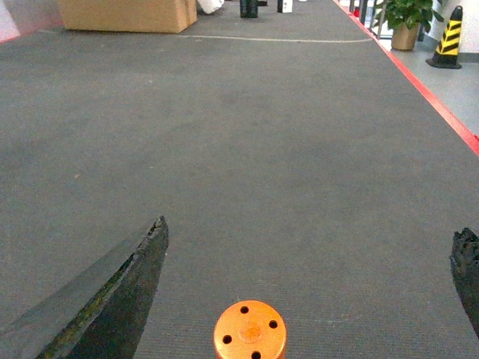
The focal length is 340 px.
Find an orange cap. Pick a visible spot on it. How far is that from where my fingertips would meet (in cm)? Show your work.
Where the fingertips would meet: at (293, 236), depth: about 10.1 cm
Orange cap: at (249, 330), depth: about 22.4 cm
Forward = object depth - fingertip depth = 22.4 - 10.1 = 12.3 cm
Right of the fingertips: about -1.8 cm
Down from the fingertips: about 8.9 cm
Straight-line distance = sqrt(forward^2 + right^2 + down^2) = sqrt(12.3^2 + (-1.8)^2 + 8.9^2) = 15.3 cm
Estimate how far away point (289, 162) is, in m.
0.54
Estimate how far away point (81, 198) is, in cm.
45.5
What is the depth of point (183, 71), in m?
0.93
